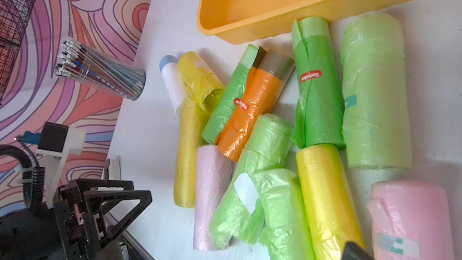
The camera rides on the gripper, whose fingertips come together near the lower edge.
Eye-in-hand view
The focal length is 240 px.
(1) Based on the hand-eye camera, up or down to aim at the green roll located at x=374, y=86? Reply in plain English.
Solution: The gripper should go up.
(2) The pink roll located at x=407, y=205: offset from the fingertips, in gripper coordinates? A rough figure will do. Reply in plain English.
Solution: It's 5 in right, 2 in down and 3 in forward in the gripper's frame.
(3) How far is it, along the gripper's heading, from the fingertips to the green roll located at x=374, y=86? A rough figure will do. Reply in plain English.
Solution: About 6 in along the axis.
